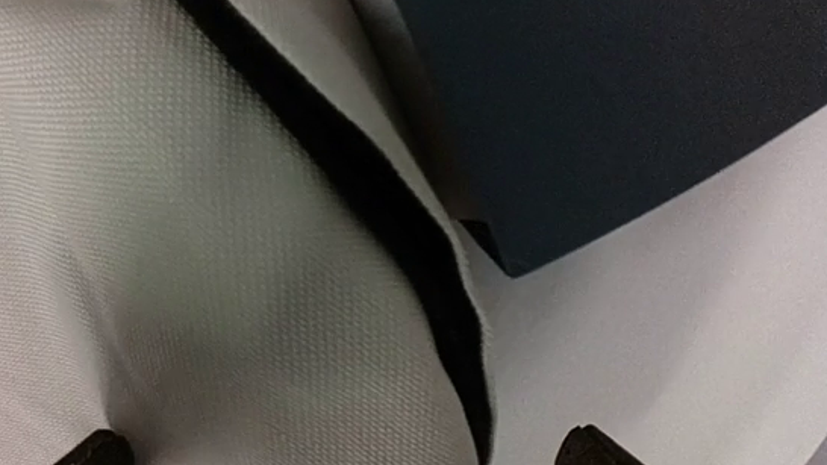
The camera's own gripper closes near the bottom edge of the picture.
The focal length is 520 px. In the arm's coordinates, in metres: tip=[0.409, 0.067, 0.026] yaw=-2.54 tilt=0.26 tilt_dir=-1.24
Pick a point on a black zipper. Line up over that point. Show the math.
Black zipper: pixel (365, 179)
Where the gripper would land: (361, 460)
Gap right in the image: about 0.000 m
Gap up in the image: about 0.057 m
Image right, in the arm's axes = (cos(yaw), sin(yaw)) = (cos(-2.54), sin(-2.54)) = (-0.824, -0.566)
Image up, in the arm's axes = (-sin(yaw), cos(yaw)) = (0.566, -0.824)
Move = gap right * image right + gap up * image up = 0.000 * (-0.824, -0.566) + 0.057 * (0.566, -0.824) = (0.032, -0.047) m
Goal = tip + move = (0.409, 0.067) + (0.032, -0.047) = (0.441, 0.020) m
Length of the move = sqrt(0.032^2 + (-0.047)^2) = 0.057 m
Lined up to begin with (within 0.02 m)? 0.057 >= 0.02, so no
